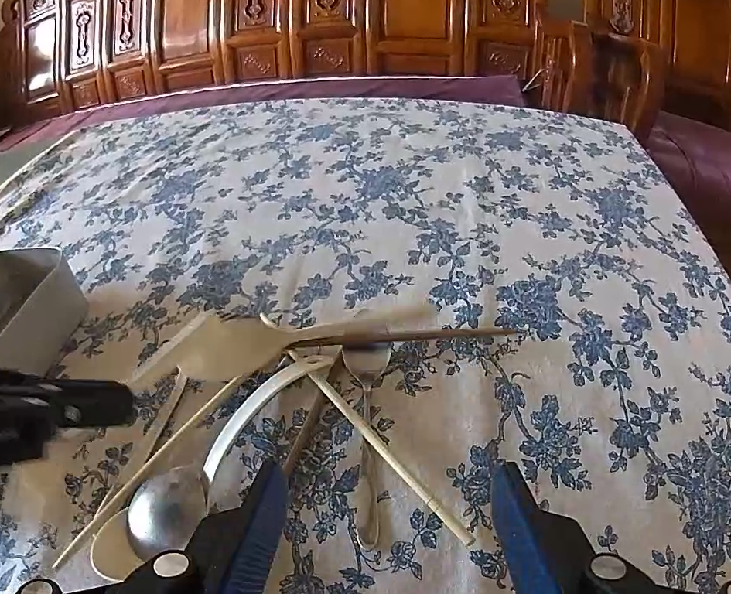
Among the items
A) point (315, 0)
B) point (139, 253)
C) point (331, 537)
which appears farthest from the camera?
point (315, 0)

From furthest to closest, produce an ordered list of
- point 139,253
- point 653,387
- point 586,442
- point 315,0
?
point 315,0, point 139,253, point 653,387, point 586,442

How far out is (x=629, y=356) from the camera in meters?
0.277

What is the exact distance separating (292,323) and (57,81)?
1.829m

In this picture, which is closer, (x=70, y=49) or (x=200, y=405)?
(x=200, y=405)

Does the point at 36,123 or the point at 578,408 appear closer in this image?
the point at 578,408

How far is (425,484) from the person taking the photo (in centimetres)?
22.2

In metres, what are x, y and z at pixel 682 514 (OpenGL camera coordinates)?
(0.167, -0.110, -0.190)

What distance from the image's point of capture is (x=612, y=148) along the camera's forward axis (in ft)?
1.805

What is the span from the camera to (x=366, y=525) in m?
0.207

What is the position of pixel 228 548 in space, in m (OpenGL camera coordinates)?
(-0.027, -0.047, -0.078)

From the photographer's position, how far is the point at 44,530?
0.201 m

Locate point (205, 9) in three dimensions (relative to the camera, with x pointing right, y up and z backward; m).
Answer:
(-0.506, 0.918, -1.246)

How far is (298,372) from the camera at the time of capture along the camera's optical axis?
275 mm

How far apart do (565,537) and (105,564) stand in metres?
0.211

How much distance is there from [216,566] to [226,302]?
0.915 ft

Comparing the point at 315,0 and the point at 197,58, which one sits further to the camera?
the point at 197,58

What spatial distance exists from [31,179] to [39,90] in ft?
4.336

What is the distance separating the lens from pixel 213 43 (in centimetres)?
129.4

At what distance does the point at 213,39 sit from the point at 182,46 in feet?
0.383

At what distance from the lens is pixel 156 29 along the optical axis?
4.258 feet

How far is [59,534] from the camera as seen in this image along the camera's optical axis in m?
0.201

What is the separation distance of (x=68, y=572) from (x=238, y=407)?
14.1cm
